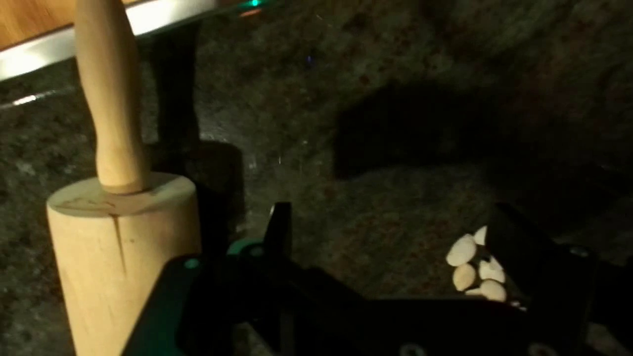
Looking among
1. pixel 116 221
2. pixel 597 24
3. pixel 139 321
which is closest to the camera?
pixel 139 321

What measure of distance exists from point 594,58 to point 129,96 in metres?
0.217

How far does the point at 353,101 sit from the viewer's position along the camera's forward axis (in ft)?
0.619

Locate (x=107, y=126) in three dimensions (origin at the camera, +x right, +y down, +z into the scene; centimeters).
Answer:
(-9.2, -2.3, 15.8)

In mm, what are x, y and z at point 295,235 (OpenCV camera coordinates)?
(-14, 33, 214)

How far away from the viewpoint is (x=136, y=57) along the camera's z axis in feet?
0.515

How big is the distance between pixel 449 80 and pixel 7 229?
0.273 m

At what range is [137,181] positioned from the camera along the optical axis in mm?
168

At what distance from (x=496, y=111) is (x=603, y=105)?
52 mm

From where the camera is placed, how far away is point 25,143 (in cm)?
20.6

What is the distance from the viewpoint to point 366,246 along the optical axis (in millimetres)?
214

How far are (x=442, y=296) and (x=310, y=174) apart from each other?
4.33 inches

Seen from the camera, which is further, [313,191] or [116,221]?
[313,191]

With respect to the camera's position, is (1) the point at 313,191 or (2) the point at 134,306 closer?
(2) the point at 134,306

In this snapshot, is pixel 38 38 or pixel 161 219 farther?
pixel 38 38

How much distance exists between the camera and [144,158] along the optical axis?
17.0 cm

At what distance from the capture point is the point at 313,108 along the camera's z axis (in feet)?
0.627

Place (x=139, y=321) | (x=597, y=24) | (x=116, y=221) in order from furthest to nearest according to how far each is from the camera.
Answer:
(x=597, y=24) → (x=116, y=221) → (x=139, y=321)

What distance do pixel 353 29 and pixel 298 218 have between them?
0.347ft

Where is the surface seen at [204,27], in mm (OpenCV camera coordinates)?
(-58, -77, 183)

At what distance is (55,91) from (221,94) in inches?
3.60

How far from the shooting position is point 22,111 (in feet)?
0.659

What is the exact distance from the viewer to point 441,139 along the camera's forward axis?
192 mm
